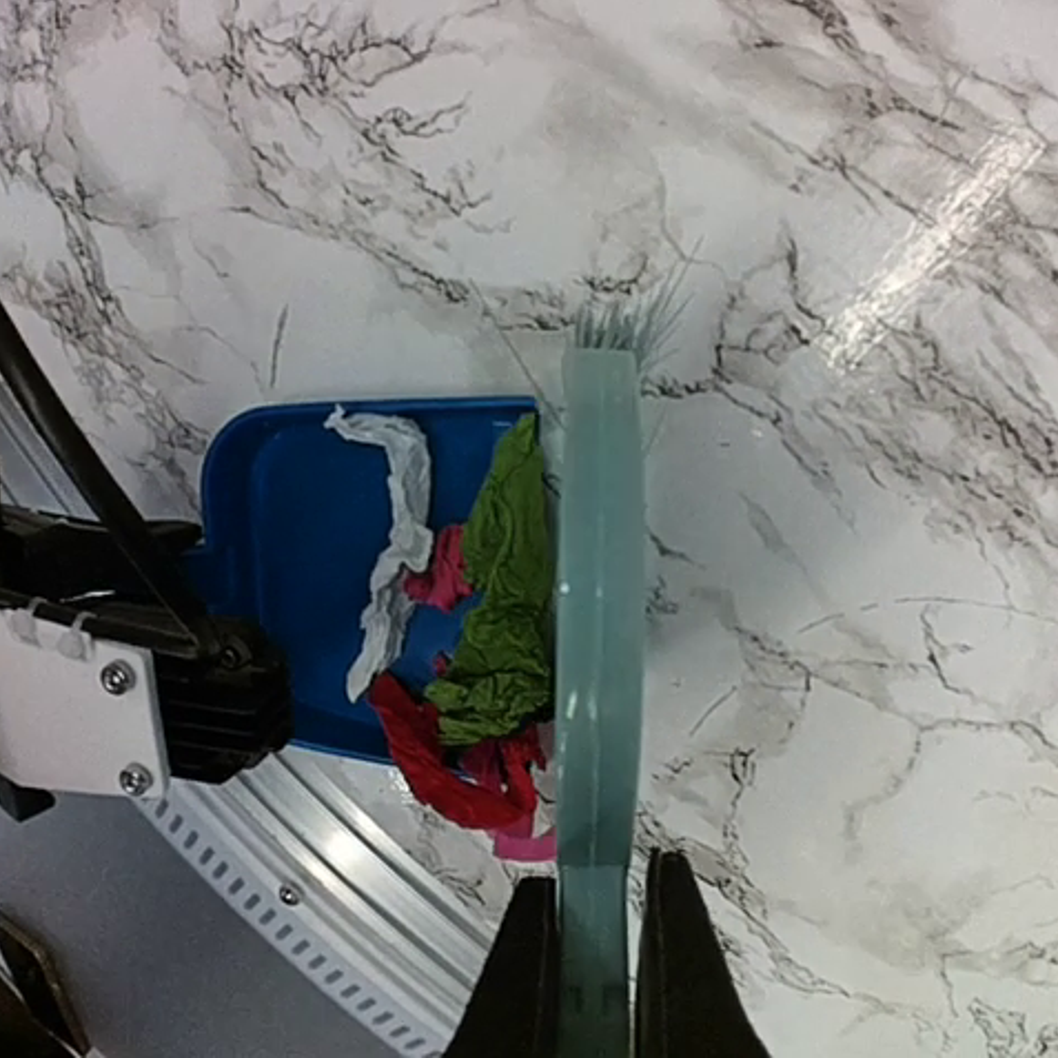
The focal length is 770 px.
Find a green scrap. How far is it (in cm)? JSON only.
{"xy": [497, 686], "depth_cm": 21.8}
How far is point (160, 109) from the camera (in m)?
0.24
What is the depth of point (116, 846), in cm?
34.8
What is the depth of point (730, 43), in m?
0.18
